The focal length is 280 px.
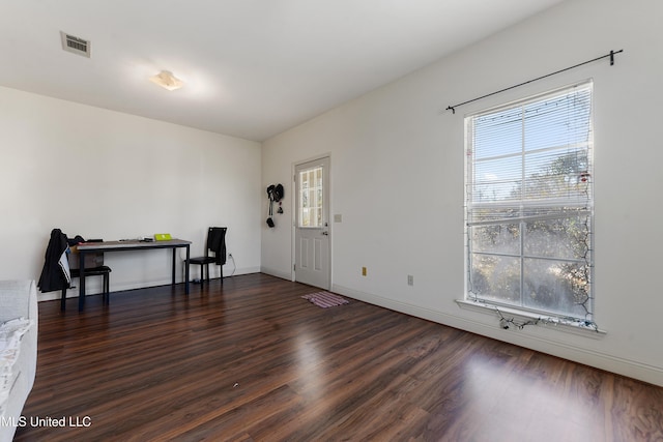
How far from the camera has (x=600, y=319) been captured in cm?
207

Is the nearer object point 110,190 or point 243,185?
point 110,190

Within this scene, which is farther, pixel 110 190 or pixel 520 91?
pixel 110 190

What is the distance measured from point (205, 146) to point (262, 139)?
3.66ft

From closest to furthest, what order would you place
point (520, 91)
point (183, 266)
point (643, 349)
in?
point (643, 349), point (520, 91), point (183, 266)

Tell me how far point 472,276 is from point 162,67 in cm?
393

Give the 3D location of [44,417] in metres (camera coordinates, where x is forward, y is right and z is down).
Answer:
(1.54, -1.56, 1.07)

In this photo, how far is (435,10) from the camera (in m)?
2.29

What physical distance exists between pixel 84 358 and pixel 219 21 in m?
2.95

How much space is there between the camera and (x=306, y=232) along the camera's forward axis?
4.83 meters

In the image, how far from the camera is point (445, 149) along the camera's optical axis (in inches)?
116

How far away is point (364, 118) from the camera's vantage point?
12.5 ft

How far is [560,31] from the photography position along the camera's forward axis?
87.7 inches

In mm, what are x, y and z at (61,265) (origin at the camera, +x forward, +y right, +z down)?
(3271, -3123, 515)

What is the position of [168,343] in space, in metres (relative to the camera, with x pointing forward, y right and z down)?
(2.51, -1.45, 1.09)

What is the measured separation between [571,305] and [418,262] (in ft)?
4.40

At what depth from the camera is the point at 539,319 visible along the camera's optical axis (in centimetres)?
232

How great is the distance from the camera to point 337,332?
274 centimetres

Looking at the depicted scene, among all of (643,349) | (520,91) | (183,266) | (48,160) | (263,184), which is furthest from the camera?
(263,184)

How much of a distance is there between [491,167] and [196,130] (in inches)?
189

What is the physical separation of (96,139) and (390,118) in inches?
168

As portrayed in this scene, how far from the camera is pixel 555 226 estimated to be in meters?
2.29
